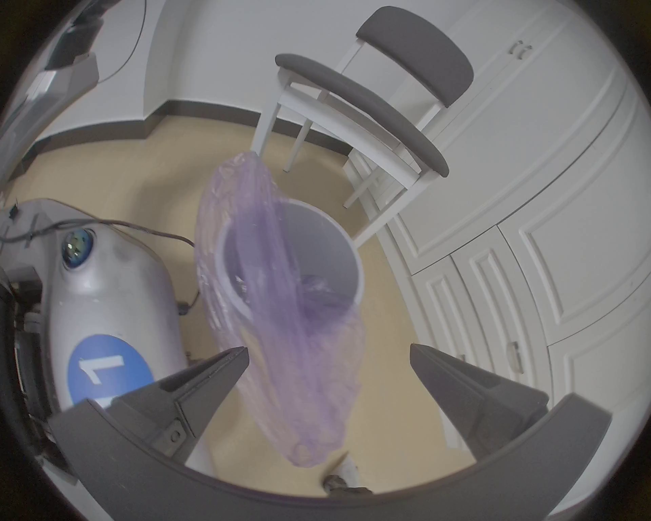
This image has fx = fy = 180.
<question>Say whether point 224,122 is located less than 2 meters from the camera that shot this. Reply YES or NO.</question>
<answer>YES.</answer>
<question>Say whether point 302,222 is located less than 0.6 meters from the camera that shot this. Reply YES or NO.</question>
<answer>YES.</answer>
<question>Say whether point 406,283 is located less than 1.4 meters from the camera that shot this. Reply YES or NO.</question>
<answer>YES.</answer>
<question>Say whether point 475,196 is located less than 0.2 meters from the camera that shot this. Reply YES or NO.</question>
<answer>NO.</answer>
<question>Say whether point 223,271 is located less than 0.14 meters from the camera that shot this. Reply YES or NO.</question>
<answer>NO.</answer>
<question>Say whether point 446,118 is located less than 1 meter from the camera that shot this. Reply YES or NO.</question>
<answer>YES.</answer>
